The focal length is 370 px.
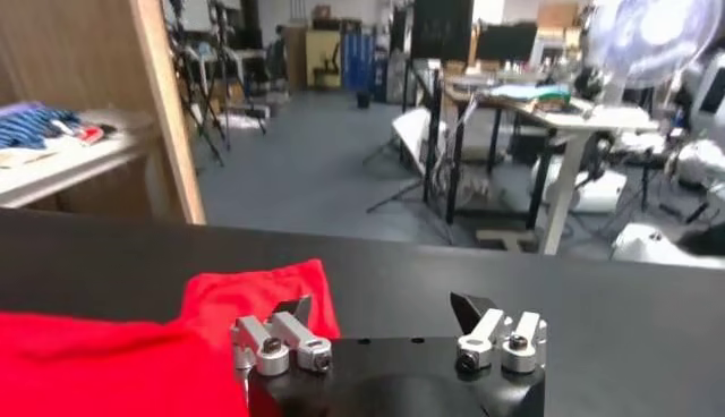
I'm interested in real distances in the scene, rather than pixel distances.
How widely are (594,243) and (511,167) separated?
1.355 m

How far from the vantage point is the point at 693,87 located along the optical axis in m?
1.408

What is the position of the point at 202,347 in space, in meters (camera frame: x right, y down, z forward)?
(-0.138, 0.112, 0.314)

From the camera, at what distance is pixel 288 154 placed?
11.514ft

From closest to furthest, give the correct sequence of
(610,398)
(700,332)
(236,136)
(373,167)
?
1. (610,398)
2. (700,332)
3. (373,167)
4. (236,136)

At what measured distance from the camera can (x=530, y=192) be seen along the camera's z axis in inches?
109.45

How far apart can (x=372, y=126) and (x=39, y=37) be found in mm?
3657

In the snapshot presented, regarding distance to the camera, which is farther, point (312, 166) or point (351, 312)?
point (312, 166)

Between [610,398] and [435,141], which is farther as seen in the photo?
[435,141]

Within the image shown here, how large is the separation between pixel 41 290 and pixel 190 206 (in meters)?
0.663

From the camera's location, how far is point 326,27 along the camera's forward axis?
6.607 m

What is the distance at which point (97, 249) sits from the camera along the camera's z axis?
18.19 inches

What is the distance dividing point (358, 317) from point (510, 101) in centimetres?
147.9

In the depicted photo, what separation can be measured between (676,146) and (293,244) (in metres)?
1.271

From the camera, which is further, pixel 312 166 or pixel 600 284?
pixel 312 166

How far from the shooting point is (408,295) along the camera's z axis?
395 mm

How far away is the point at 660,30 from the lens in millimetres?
1107

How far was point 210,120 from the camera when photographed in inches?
161.79

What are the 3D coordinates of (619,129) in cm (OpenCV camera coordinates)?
(80.4, -26.8, 116.7)

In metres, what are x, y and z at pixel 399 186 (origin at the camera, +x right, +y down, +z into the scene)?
(0.261, -0.213, 2.834)

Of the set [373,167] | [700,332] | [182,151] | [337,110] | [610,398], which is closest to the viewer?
[610,398]

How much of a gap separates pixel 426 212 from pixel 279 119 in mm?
3082

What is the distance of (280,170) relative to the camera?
312.0cm
